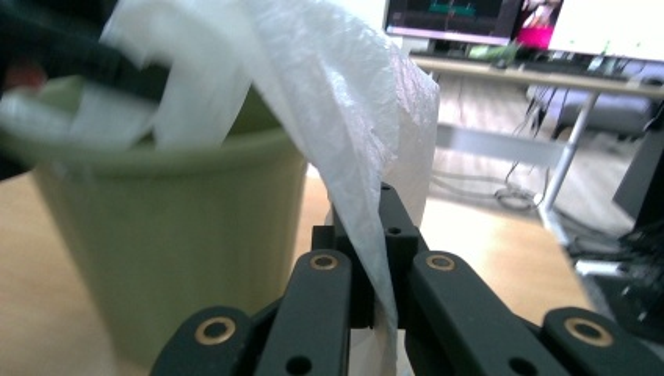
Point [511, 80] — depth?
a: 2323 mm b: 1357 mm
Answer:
b
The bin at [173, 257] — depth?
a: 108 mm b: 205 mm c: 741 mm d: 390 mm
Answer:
b
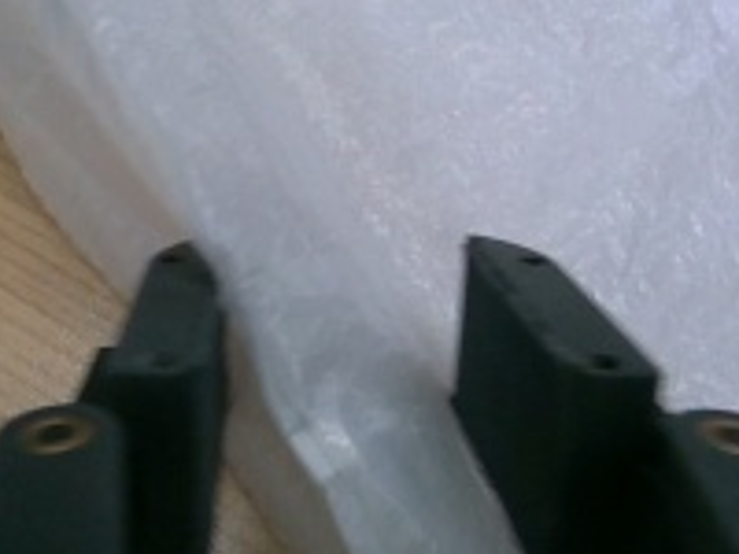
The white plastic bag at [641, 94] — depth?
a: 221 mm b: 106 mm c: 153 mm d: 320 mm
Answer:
c
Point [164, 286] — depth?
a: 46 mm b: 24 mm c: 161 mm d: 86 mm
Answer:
d
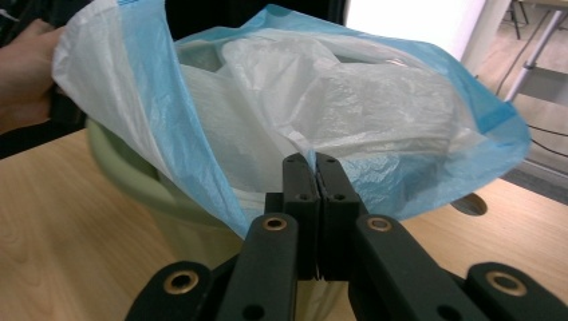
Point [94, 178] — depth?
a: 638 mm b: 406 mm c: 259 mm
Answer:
b
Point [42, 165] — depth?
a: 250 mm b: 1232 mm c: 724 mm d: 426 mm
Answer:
d
